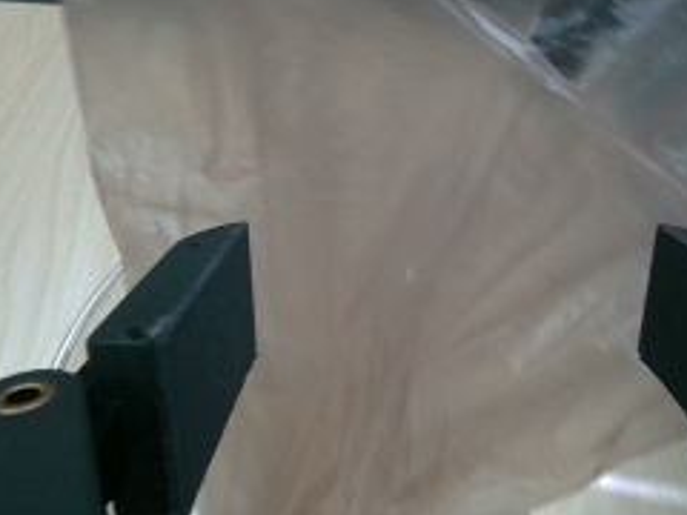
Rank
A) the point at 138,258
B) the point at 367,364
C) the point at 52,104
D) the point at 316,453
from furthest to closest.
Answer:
the point at 52,104, the point at 138,258, the point at 367,364, the point at 316,453

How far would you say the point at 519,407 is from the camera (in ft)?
1.029

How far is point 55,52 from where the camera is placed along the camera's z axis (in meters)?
0.473

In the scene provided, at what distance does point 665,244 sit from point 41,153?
16.00 inches

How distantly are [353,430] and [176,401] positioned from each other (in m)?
0.256

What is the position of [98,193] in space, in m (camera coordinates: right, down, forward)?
(-0.153, -0.041, 0.403)

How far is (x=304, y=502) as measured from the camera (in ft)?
0.983

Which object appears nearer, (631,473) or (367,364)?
(631,473)

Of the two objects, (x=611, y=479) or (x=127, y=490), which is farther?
(x=611, y=479)

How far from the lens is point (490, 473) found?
29.9 centimetres

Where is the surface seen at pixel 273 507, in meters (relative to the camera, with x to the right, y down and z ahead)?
(-0.032, 0.116, 0.297)

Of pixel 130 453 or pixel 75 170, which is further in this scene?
pixel 75 170

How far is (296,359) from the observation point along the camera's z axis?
346mm

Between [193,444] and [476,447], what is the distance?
0.828ft

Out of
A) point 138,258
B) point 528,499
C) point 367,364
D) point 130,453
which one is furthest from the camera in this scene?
point 138,258

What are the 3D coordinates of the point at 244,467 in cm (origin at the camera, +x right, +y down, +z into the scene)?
(-4.6, 10.0, 30.7)

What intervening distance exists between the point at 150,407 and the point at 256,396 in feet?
0.874

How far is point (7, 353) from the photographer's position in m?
0.336

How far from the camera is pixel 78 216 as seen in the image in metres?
0.386

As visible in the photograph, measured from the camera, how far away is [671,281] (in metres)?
0.100

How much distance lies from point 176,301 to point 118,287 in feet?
0.976

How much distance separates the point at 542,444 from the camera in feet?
0.996

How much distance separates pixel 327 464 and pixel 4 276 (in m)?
0.210
